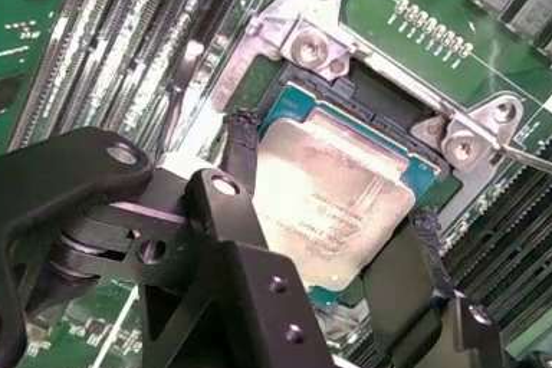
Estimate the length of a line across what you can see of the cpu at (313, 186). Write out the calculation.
Actual size ≈ 4.3 cm
Edge pixels: (257, 146), (387, 239)
Apparent size = √((387 - 257)² + (239 - 146)²) = 160 px
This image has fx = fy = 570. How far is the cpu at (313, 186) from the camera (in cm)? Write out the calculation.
Distance = focal length · actual size / apparent size = 570 · 4.3 / 160 = 15.3 cm
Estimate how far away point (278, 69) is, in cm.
14.1
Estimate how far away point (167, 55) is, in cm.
13.9
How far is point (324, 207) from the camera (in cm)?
14.7
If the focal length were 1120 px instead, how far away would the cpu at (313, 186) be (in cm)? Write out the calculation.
Distance = focal length · actual size / apparent size = 1120 · 4.3 / 160 = 30.1 cm
